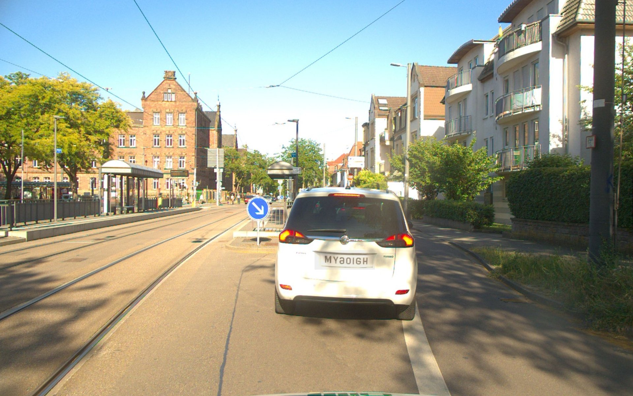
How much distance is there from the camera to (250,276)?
10.2 metres

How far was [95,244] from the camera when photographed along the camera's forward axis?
17.0 meters

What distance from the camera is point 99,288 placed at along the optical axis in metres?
8.88

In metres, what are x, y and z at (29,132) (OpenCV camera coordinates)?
(-28.94, -5.85, 52.70)

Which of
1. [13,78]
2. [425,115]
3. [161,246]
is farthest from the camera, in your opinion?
[13,78]

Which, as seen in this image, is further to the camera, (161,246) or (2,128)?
(2,128)

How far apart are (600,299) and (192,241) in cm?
1337

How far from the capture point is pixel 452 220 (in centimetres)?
2620

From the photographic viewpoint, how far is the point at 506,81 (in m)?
30.3

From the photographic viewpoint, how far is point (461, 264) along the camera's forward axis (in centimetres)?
1284

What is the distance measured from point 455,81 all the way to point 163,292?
32135 millimetres

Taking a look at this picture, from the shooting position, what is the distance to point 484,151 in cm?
2826

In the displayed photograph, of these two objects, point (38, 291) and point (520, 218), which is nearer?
point (38, 291)

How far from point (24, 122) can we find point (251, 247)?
46.8 meters

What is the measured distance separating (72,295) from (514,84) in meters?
26.3

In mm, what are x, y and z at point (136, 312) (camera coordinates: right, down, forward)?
(-2446, 1482, 7037)

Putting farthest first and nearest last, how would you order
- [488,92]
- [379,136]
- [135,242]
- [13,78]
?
[379,136] → [13,78] → [488,92] → [135,242]

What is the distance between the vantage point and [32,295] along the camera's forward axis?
8.13m

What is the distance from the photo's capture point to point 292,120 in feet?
83.4

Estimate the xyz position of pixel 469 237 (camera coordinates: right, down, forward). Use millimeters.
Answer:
(5625, 1548, 20222)

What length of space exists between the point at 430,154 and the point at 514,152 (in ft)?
19.1

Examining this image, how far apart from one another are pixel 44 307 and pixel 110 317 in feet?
4.21

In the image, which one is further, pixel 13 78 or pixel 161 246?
pixel 13 78
